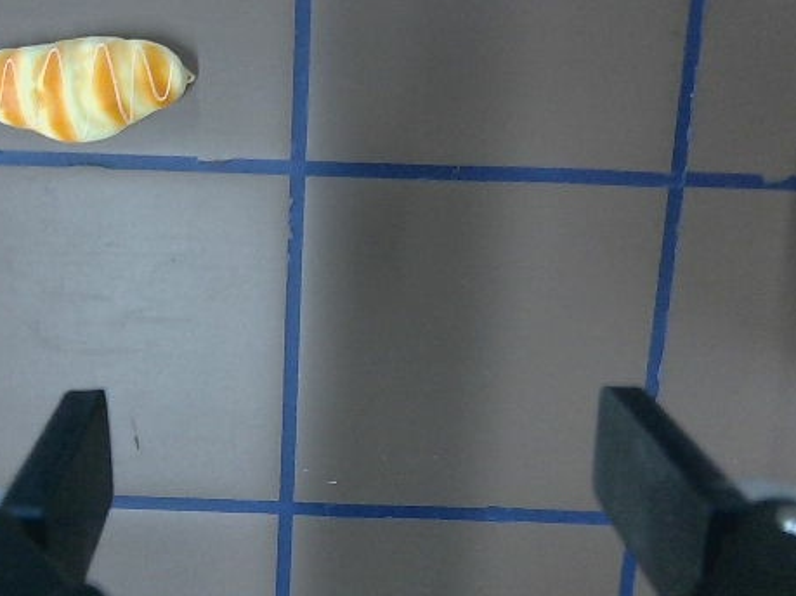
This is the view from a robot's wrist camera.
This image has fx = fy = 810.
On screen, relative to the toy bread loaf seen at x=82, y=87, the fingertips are lower.
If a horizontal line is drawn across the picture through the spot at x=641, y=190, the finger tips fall below it.
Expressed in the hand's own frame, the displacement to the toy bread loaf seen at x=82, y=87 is 0.14 m left, 0.04 m up and 0.32 m forward.
